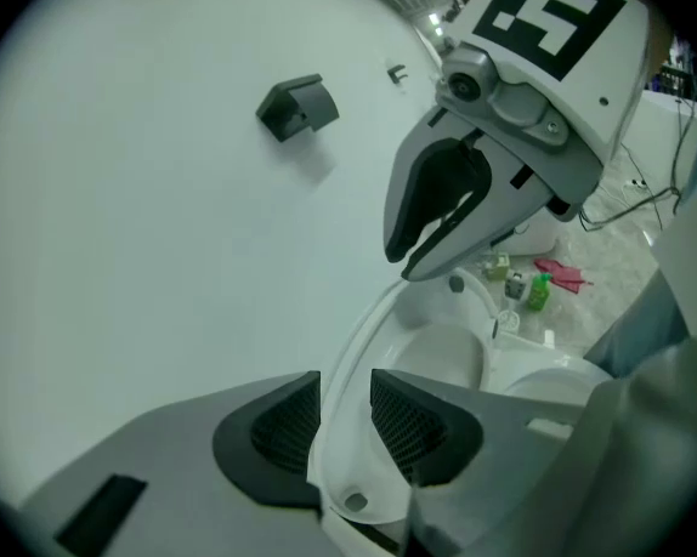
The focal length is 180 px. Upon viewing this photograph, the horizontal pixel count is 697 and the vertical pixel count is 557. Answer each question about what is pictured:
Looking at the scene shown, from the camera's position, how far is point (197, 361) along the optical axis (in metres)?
0.275

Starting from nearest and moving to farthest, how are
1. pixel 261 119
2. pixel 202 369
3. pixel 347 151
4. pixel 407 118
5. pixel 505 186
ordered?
pixel 505 186 < pixel 202 369 < pixel 261 119 < pixel 347 151 < pixel 407 118

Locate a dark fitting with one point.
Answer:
(298, 107)

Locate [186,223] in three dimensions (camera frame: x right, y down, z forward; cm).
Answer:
(-29.2, -9.8, 26.0)

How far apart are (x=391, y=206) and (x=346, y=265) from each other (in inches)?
16.88

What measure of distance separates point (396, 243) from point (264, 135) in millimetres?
447

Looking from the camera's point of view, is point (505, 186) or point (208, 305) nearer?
point (505, 186)

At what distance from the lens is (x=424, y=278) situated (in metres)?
0.117

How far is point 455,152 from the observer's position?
0.315 ft

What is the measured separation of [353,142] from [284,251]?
18.86 inches

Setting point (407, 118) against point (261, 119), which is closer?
point (261, 119)

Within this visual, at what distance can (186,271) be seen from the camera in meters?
0.266

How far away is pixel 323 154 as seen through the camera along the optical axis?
0.474 m

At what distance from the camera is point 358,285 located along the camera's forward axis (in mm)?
595

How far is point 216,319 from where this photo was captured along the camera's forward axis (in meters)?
0.306

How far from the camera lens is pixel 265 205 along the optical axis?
0.369 m

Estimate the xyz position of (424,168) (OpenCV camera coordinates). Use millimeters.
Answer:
(53, -77, 110)
